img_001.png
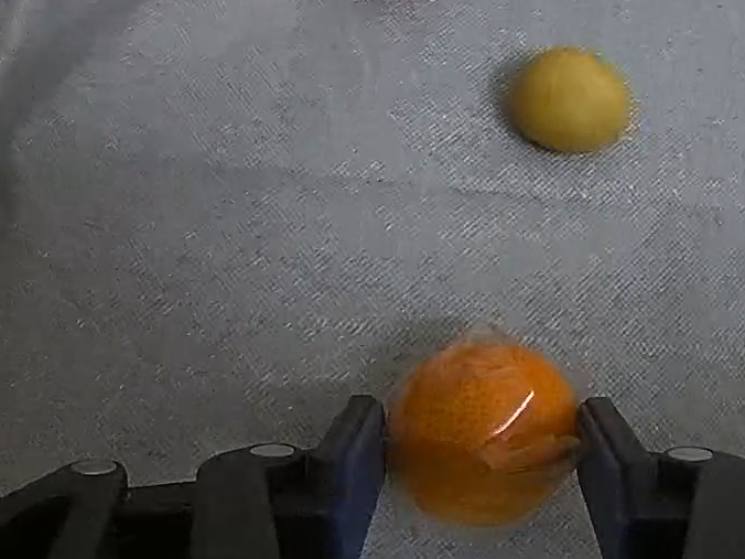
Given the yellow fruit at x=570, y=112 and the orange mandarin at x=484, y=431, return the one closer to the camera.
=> The orange mandarin
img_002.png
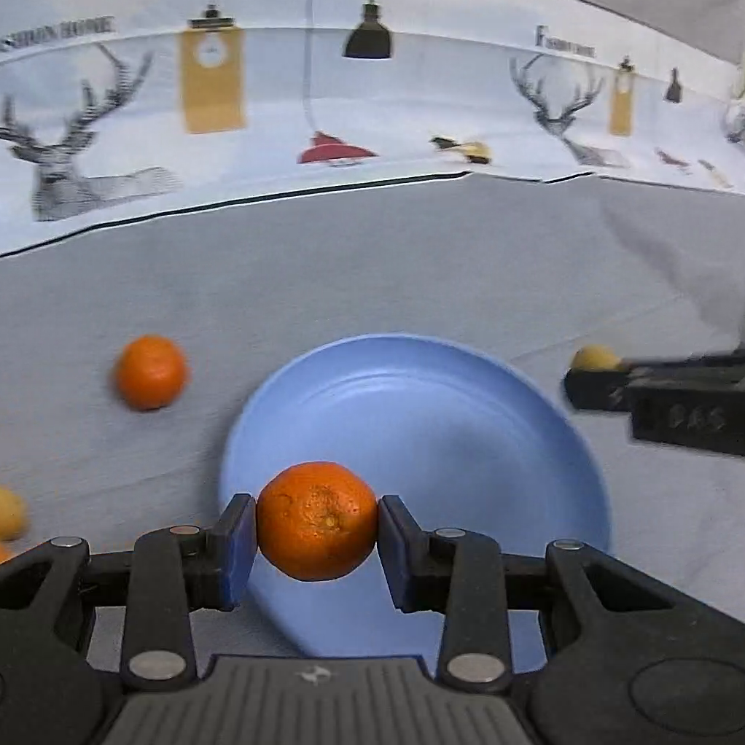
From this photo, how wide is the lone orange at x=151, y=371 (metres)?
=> ~0.040 metres
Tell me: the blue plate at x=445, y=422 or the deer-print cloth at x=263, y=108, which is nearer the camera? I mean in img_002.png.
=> The blue plate
